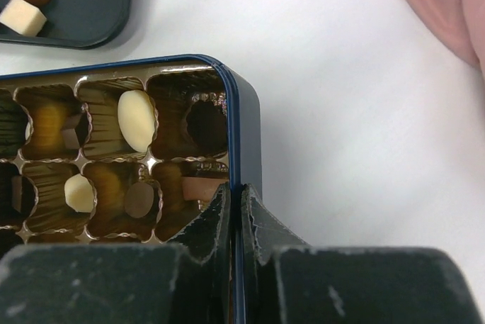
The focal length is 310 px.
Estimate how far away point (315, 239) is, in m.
0.245
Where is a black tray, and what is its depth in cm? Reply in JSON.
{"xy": [86, 11], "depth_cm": 27.9}
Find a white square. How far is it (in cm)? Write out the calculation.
Location: (21, 15)
Opposite edges: (15, 31), (30, 4)
Apparent span = √((30 − 15)² + (31 − 4)²) = 31 px
Real span ≈ 2.6 cm
Depth = focal length × real span ÷ apparent span = 310 × 2.6 ÷ 31 = 26.0 cm
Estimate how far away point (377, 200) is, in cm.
24.8
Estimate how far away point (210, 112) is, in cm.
18.4
